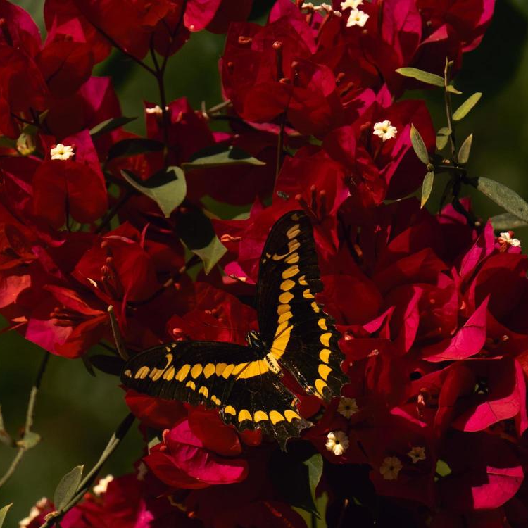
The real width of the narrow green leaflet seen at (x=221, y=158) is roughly 0.010 metres.
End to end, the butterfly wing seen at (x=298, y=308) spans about 0.077 metres.
